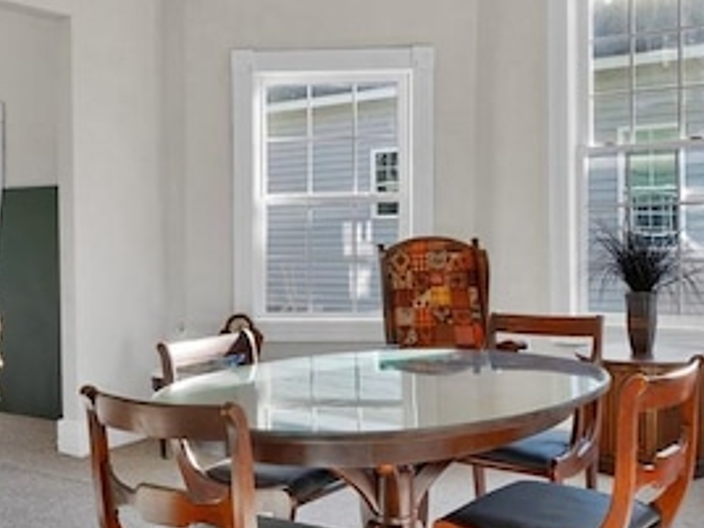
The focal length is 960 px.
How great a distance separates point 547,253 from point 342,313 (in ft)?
4.04

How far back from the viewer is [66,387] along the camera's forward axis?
5.36m

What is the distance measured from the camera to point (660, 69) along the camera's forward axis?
5274mm

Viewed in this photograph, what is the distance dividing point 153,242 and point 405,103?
5.66 ft

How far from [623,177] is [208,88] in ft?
7.92

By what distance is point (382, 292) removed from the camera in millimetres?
5299

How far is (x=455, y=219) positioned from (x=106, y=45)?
7.38 feet

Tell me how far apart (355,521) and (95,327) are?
214 cm

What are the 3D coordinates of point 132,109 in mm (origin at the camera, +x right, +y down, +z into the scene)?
(-1311, -924, 5614)

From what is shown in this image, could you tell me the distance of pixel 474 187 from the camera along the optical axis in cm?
563

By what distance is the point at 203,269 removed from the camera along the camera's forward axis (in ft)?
18.9

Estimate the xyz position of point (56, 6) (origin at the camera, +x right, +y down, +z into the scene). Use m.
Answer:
(-1.61, -1.40, 5.09)

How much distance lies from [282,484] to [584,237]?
3138mm

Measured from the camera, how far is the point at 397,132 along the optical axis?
18.7 feet

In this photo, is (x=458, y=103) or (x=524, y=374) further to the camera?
(x=458, y=103)

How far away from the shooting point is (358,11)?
18.5ft

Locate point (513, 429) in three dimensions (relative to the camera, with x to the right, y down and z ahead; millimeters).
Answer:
(372, 387, 2316)

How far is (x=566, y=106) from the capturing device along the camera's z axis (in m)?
5.39

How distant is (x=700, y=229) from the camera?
17.2 feet

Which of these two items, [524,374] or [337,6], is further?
[337,6]

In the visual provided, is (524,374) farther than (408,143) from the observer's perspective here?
No
